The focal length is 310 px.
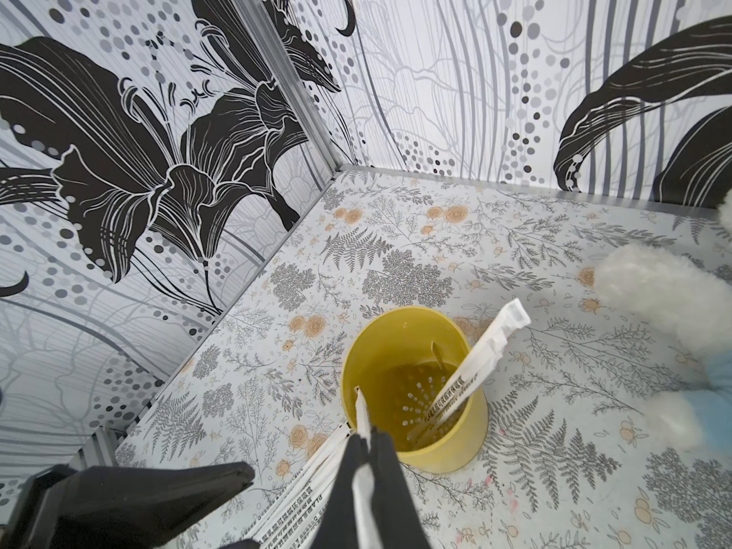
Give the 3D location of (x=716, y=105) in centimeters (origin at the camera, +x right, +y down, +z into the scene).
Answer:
(37.4, -16.8, 32.4)

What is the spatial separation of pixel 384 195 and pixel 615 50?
394 mm

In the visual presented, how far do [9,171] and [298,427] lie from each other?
1.700 ft

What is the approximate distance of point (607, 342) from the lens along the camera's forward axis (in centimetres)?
34.1

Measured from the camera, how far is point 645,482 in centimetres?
27.1

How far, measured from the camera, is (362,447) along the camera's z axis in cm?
8.6

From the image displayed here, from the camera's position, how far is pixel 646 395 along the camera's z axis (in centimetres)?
30.3

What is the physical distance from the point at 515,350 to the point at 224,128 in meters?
0.635

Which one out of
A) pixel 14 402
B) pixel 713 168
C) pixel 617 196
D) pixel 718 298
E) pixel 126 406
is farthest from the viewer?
pixel 126 406

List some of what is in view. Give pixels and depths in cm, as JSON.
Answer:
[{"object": "leaning straws", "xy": [481, 353], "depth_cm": 20.1}, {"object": "container", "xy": [442, 451], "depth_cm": 23.3}, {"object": "gripped straw", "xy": [362, 470], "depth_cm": 7.6}]

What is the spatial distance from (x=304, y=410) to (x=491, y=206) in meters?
0.422

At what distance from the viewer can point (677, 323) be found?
290mm

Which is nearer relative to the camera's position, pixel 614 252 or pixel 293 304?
pixel 614 252

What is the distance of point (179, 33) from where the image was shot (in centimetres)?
52.3

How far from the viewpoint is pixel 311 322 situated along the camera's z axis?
532mm

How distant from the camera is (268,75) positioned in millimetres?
652

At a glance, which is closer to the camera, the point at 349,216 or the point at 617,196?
the point at 617,196

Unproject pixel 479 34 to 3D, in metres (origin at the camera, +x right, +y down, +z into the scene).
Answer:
(0.151, -0.299, 0.410)
